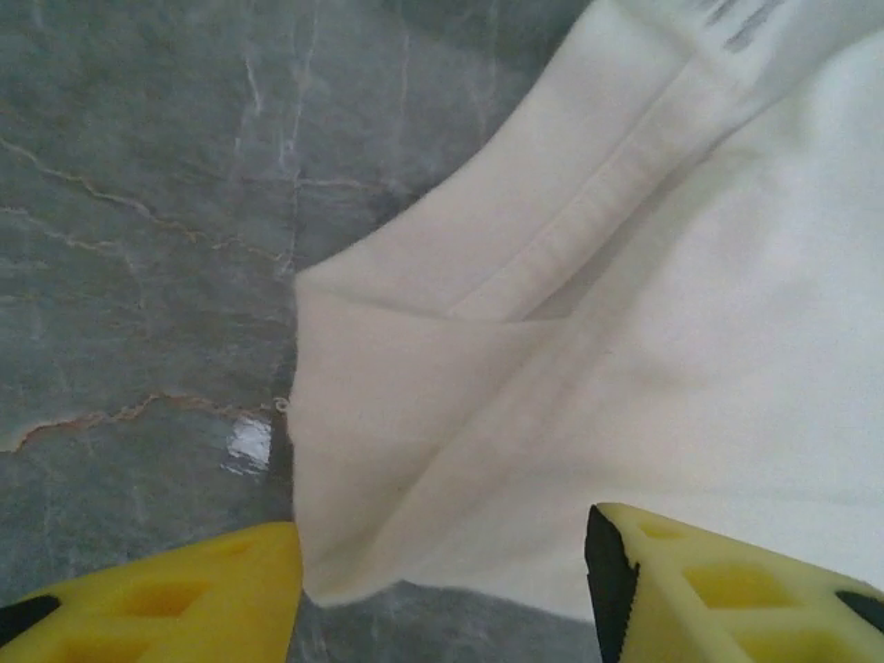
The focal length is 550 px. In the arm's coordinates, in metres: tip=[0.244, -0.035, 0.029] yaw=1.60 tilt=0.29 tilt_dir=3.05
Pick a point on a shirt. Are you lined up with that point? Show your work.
Shirt: pixel (663, 346)
Spot straight below the gripper: (440, 493)
Error right in the image ≈ 0.045 m
Error up in the image ≈ 0.029 m
Image right, in the arm's axes = (cos(yaw), sin(yaw)) = (cos(1.60), sin(1.60)) = (-0.029, 1.000)
Image up, in the arm's axes = (-sin(yaw), cos(yaw)) = (-1.000, -0.029)
Move = error right × image right + error up × image up = 0.045 × (-0.029, 1.000) + 0.029 × (-1.000, -0.029) = (-0.030, 0.044) m
New position = tip + move = (0.244, -0.035) + (-0.030, 0.044) = (0.214, 0.009) m
Distance to move = √((-0.030)² + 0.044²) = 0.053 m
Lined up (within 0.02 m)? 0.053 ≥ 0.02, so no
